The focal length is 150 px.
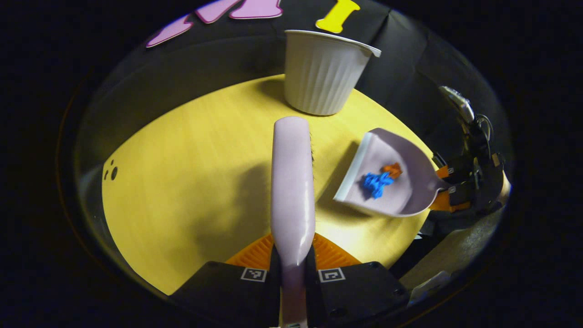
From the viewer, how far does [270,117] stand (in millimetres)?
334

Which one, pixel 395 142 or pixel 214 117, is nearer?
pixel 395 142

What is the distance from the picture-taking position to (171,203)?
195 millimetres

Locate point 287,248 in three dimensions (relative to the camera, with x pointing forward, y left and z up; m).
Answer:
(0.096, 0.003, -0.072)

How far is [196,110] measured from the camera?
1.048 feet

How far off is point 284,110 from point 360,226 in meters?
0.346

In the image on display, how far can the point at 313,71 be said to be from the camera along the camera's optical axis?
0.235 m

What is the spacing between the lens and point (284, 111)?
35.1 centimetres

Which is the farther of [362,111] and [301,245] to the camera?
[362,111]

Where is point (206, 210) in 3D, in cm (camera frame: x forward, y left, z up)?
(20.5, 14.3, -8.2)

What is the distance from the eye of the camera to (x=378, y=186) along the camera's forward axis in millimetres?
227

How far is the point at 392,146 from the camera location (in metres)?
0.275

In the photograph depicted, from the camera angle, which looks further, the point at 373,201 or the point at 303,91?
the point at 303,91

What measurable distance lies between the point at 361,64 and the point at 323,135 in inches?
8.10

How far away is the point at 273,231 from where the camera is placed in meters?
0.105

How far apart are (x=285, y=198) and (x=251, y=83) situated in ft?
1.567

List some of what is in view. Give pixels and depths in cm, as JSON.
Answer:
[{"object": "lilac broom", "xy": [293, 182], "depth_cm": 11.8}, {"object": "blue ball", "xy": [374, 183], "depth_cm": 22.9}, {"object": "dustpan", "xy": [401, 191], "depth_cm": 23.4}]

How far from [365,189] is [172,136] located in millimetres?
457
